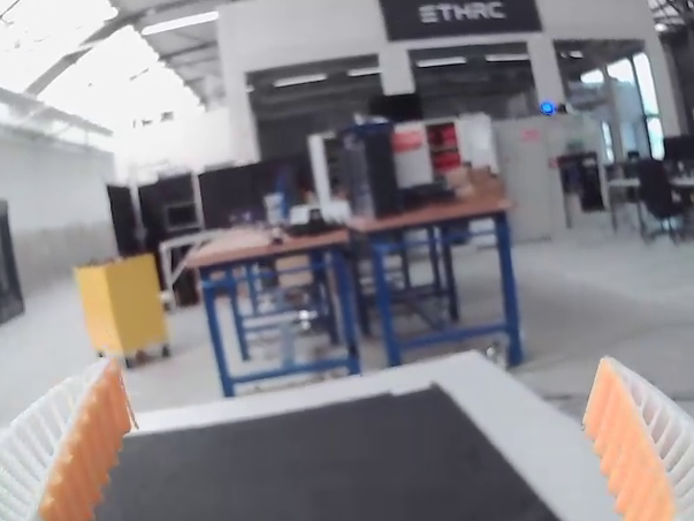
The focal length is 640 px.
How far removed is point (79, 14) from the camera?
20.220ft

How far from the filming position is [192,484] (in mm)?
770

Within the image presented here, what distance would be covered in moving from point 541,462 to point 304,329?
13.652 feet

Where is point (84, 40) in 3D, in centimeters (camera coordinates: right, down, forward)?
(-322.7, -273.0, 672.8)

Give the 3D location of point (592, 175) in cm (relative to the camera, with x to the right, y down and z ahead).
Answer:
(317.4, -111.7, 763.1)

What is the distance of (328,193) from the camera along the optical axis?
417.9cm

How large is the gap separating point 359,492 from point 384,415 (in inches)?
10.07

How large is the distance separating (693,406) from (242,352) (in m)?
3.061

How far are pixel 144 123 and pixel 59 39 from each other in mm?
1826

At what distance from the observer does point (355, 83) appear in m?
6.528

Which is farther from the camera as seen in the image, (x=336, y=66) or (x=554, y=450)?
(x=336, y=66)

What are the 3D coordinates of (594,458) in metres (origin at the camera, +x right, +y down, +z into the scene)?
(0.284, 0.225, 0.647)

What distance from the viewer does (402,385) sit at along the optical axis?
1.067 metres

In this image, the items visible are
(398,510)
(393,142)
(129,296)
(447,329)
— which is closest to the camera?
(398,510)

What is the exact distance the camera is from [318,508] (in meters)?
0.662

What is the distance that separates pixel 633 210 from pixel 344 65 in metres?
4.062

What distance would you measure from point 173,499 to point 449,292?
409.4 centimetres

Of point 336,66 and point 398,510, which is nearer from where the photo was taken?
point 398,510

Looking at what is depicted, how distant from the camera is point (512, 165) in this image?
24.281 feet

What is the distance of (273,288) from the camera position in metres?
5.281

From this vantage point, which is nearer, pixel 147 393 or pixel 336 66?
pixel 147 393

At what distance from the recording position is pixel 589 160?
7589 millimetres

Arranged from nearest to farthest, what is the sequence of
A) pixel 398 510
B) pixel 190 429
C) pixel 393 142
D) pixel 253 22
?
pixel 398 510
pixel 190 429
pixel 393 142
pixel 253 22
